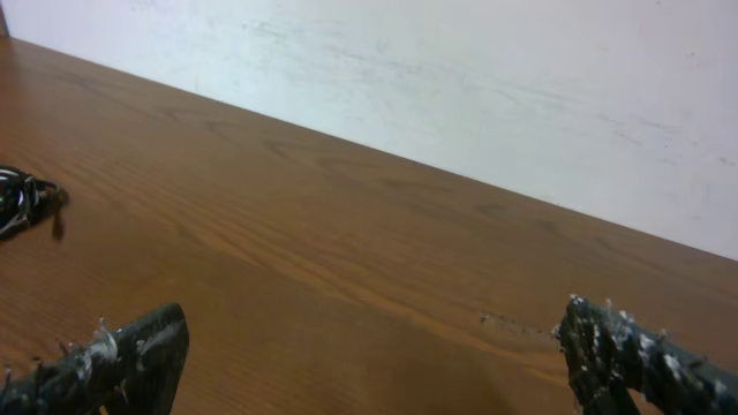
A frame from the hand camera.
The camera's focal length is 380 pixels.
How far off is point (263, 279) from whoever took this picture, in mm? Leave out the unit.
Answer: 334
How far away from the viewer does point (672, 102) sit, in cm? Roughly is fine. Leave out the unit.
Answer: 47
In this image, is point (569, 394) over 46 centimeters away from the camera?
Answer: No
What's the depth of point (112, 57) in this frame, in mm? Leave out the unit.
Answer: 712
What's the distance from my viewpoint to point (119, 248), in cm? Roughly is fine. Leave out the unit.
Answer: 33
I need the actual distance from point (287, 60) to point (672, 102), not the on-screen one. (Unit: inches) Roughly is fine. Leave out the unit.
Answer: 21
